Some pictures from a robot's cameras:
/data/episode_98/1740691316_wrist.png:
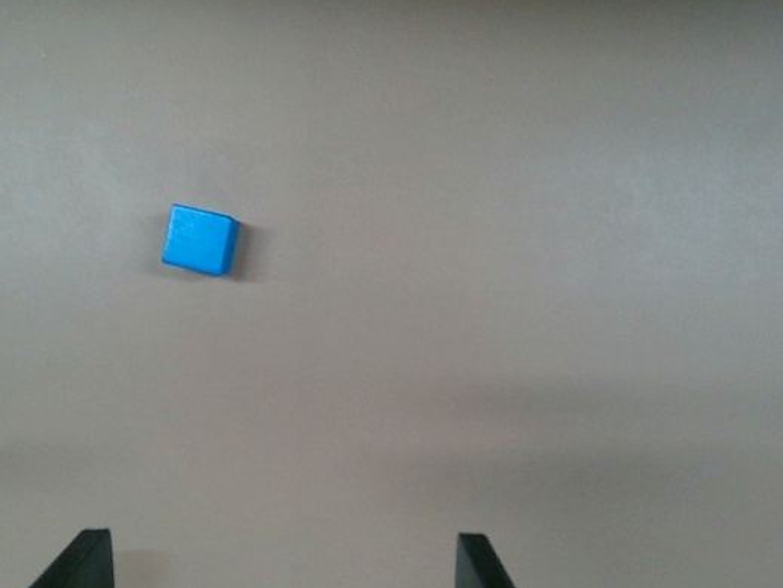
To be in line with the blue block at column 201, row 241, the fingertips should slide ninety millimetres left.
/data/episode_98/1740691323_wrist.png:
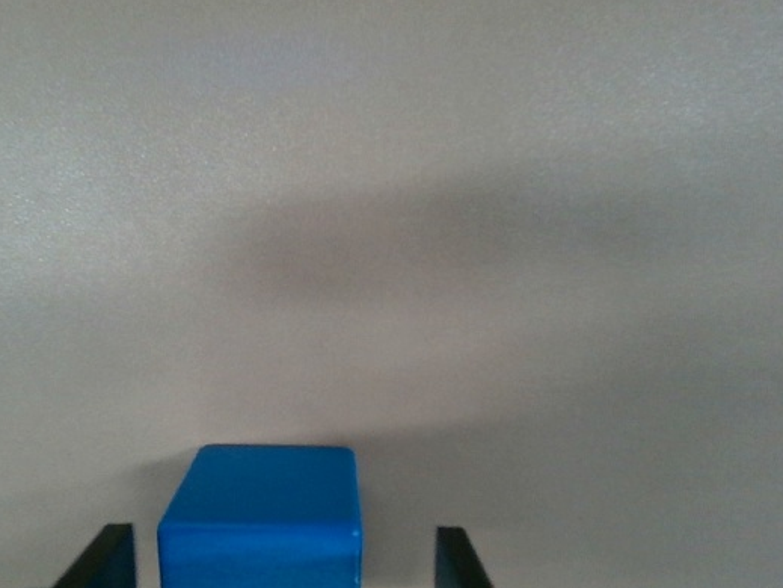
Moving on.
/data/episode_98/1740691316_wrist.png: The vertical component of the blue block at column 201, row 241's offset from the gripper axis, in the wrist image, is ninety-nine millimetres up.
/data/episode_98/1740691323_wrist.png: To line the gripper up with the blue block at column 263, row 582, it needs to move six millimetres left.
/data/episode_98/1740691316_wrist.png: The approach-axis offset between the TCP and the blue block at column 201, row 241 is three hundred twenty-four millimetres.
